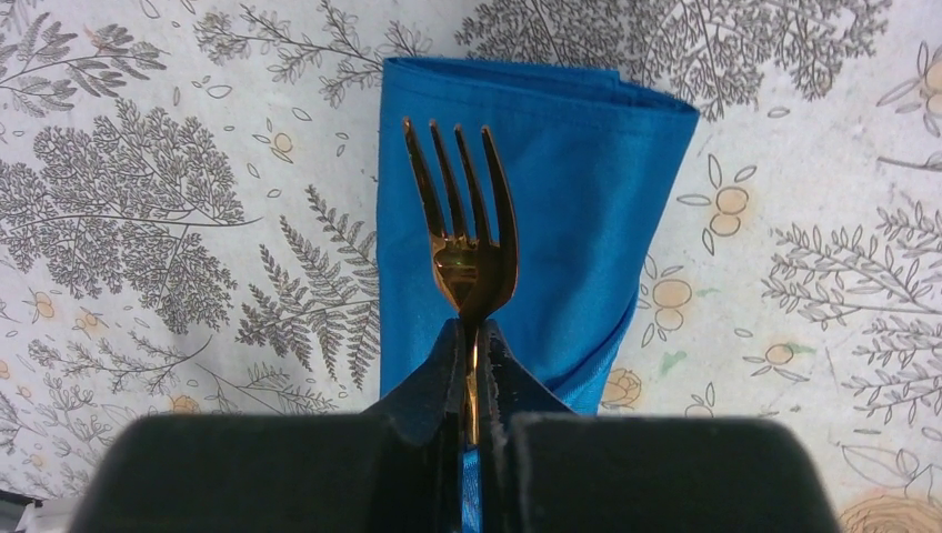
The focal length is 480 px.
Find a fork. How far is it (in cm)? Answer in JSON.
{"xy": [475, 261], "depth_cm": 13.4}
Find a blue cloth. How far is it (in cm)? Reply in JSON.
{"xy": [593, 133], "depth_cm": 15.0}
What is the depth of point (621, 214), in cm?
15.7
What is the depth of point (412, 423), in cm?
7.3
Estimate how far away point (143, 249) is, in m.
0.222
